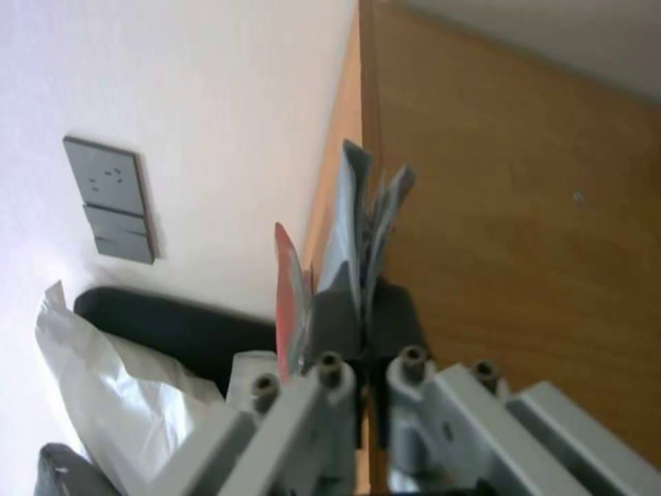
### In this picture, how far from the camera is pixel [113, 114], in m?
0.407

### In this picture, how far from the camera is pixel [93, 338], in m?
0.589

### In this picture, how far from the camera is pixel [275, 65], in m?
0.364

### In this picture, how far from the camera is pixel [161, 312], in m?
0.620

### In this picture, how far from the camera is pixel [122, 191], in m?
0.475

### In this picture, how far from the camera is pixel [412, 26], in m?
0.294

